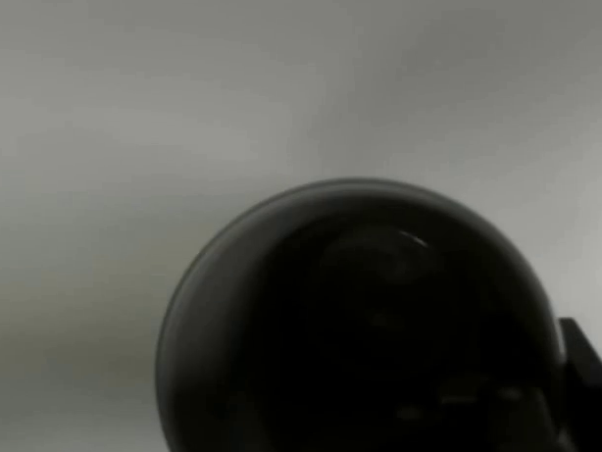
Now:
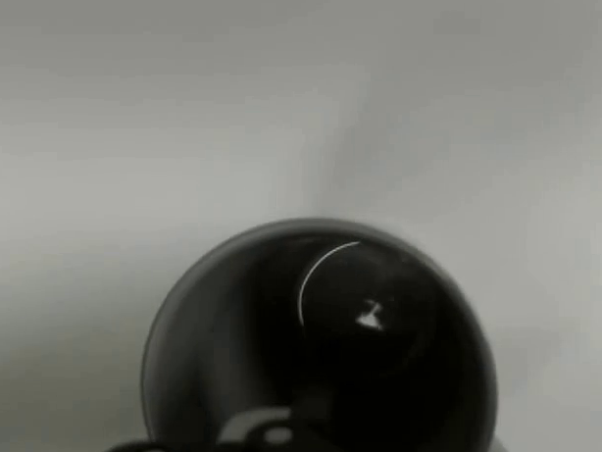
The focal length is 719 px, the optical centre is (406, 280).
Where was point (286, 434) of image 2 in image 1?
on the gripper
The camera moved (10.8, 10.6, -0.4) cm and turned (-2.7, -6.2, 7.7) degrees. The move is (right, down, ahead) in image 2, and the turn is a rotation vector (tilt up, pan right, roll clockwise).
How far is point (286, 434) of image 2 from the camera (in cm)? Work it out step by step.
In image 1: it moves with the camera, so can't triangulate
Estimated depth ~ 11.6 cm
